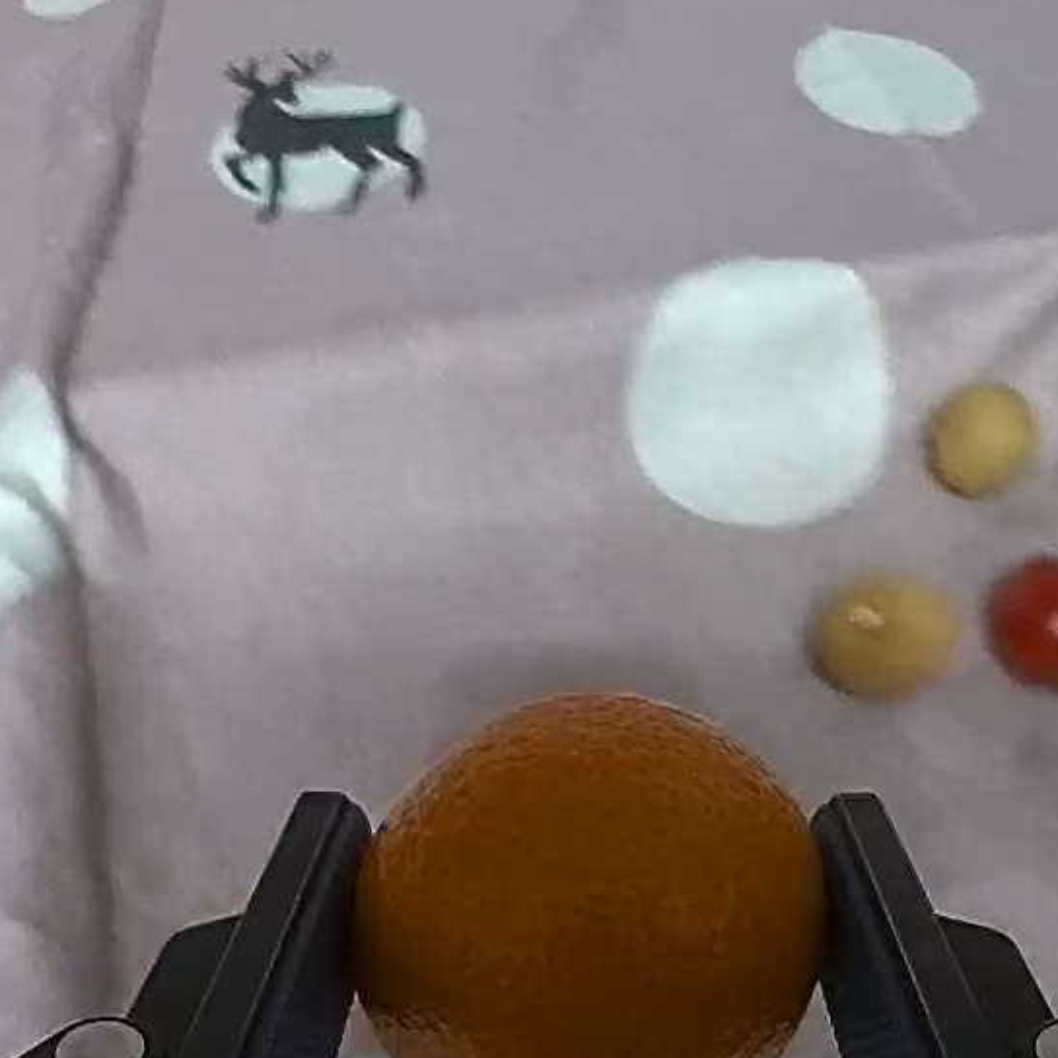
Which image half, left or right, should the arm drop a lid in so it is on the other side from the part of the pink polka-dot cloth at column 296, row 162? Answer: right
If the pink polka-dot cloth at column 296, row 162 were pushed directly toward the centre of the photo, which way would it move in the image, left or right? Answer: right
